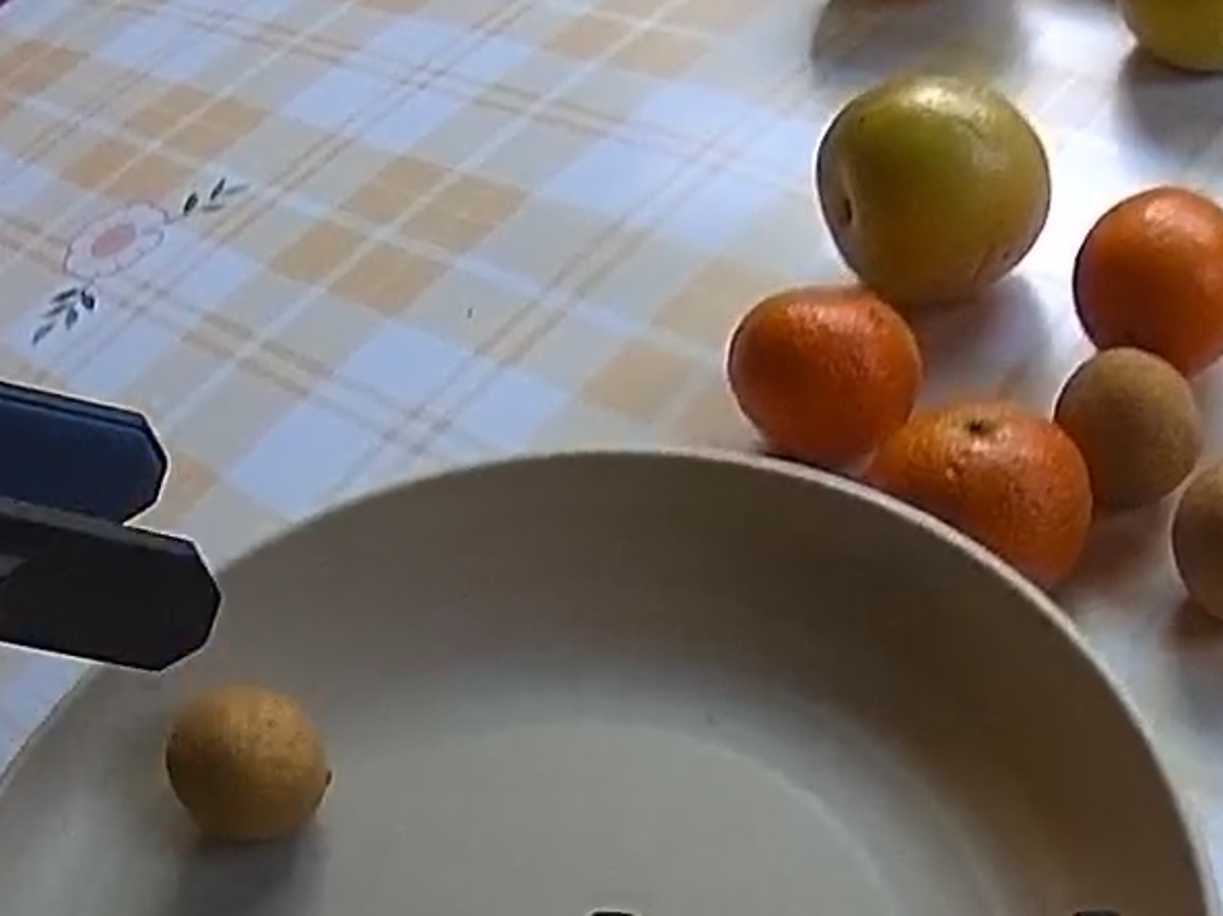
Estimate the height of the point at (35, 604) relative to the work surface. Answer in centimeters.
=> 8.0 centimetres.
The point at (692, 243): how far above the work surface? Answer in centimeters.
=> 0.0 centimetres.
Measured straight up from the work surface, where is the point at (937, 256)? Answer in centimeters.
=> 2.0 centimetres.
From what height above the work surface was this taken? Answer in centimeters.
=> 21.0 centimetres.
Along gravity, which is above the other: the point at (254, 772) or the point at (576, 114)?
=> The point at (254, 772).
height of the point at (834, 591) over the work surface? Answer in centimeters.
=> 1.6 centimetres.
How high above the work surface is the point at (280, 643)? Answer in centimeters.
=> 1.7 centimetres.
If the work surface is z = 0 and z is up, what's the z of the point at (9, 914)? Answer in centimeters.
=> 2.1 centimetres.
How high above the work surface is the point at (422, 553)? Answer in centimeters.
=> 2.0 centimetres.
